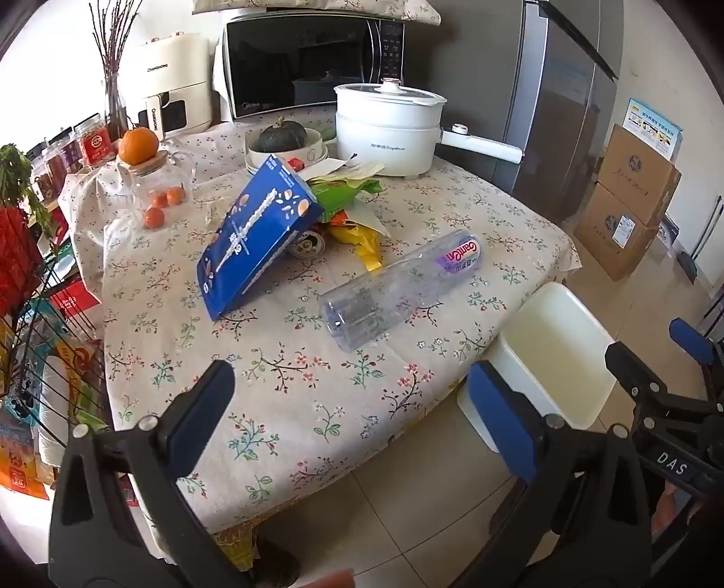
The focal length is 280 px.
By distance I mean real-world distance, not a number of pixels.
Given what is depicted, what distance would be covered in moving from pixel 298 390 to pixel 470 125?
799 millimetres

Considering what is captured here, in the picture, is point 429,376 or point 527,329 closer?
point 429,376

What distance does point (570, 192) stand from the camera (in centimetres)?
87.0

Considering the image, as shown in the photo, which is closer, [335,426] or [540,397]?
[335,426]

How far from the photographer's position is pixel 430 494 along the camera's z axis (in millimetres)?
403

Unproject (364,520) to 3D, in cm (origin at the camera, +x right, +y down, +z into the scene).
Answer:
(2.5, 42.9, 37.1)

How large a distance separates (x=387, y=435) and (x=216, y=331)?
8.35 inches

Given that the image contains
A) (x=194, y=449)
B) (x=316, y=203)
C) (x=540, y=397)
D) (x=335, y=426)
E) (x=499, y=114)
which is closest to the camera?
(x=194, y=449)

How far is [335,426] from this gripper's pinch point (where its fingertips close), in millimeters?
126

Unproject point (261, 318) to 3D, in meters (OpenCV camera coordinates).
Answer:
(-0.099, 0.038, 0.300)

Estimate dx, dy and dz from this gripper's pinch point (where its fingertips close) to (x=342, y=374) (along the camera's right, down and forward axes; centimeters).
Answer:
(-0.7, 5.1, 12.7)

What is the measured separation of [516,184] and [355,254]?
21.76 inches

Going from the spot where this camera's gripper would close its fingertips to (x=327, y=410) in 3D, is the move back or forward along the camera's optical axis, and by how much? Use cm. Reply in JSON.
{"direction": "forward", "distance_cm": 10.1}

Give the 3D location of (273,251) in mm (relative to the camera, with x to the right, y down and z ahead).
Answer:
(-73, -32, 257)

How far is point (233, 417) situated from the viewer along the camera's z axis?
21.9 cm

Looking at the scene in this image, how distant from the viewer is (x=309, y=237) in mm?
347

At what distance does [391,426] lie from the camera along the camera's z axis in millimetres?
230

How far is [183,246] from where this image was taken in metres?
0.39

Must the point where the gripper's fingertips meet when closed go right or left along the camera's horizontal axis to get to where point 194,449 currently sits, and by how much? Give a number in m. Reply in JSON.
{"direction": "left", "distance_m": 0.051}

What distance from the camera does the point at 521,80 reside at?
0.44 meters

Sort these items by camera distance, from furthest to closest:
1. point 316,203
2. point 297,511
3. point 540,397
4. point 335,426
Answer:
point 297,511, point 540,397, point 316,203, point 335,426

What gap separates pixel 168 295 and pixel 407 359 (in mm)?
310

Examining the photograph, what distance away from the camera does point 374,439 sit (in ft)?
0.73

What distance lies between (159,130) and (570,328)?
953 mm

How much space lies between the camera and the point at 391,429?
0.23 meters

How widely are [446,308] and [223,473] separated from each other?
0.29m

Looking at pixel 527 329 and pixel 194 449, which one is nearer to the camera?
pixel 194 449
